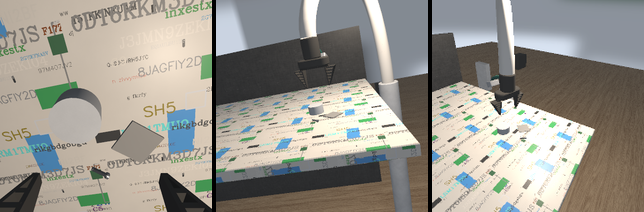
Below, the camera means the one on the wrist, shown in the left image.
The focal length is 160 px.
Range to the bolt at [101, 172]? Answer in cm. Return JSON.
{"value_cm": 23.7}
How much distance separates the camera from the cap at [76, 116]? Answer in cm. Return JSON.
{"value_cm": 17.0}
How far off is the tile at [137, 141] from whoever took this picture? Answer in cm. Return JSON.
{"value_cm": 21.9}
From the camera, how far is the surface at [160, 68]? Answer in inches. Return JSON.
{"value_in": 7.2}
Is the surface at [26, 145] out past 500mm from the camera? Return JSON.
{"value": false}
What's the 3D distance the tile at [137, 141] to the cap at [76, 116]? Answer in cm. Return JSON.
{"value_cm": 9.5}
